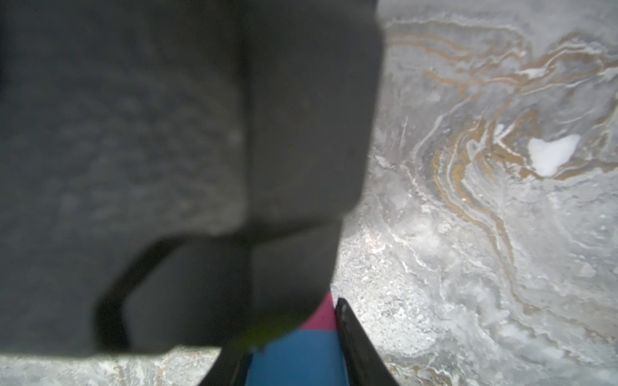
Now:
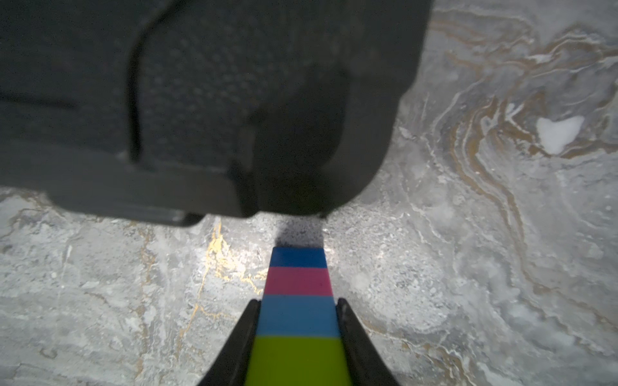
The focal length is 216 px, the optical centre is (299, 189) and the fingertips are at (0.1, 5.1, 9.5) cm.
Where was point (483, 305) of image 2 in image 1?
[472, 327]
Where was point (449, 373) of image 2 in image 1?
out of view
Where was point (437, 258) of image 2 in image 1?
[423, 286]
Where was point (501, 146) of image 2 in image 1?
[489, 170]
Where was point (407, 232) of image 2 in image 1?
[390, 263]
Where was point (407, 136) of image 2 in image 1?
[385, 165]
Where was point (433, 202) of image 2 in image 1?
[417, 232]
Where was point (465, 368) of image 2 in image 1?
[455, 384]
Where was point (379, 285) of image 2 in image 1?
[363, 315]
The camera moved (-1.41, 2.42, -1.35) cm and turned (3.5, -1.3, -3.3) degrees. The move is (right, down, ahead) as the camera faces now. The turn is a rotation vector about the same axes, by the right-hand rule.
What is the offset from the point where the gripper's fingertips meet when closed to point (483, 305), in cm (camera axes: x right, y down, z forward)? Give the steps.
In image 1: (472, 327)
Lens distortion: small
With the camera's turn undone = (472, 327) rotated by (-3.5, 1.3, 3.3) degrees = (479, 360)
Parallax in y = 360 − 305 = 55 px
Pixels from centre = 360 − 189 = 171 px
Depth = (focal length × move down − pixels from centre × move ahead) ÷ parallax = (216 × 2.42 − 171 × (-1.35)) ÷ 55 = (522.72 − (-230.85)) ÷ 55 = 753.57 ÷ 55 = 13.7 cm
Right of the camera ≈ 11.7 cm
Down from the camera ≈ 6.9 cm
From the fingertips = (right, down, depth) − fingertips = (11.7, 6.9, 13.7) − (0.1, 5.1, 9.5) = (11.6, 1.8, 4.2) cm
Would the fingertips close on that exact spot? no
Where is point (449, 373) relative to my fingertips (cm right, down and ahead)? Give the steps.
In image 1: out of view, so can't triangulate
Estimated depth ≈ 15.8 cm
Right of the camera ≈ 10.9 cm
Down from the camera ≈ 12.6 cm
From the fingertips = (right, down, depth) − fingertips = (10.9, 12.6, 15.8) − (0.1, 5.1, 9.5) = (10.8, 7.5, 6.3) cm
Would the fingertips close on that exact spot? no
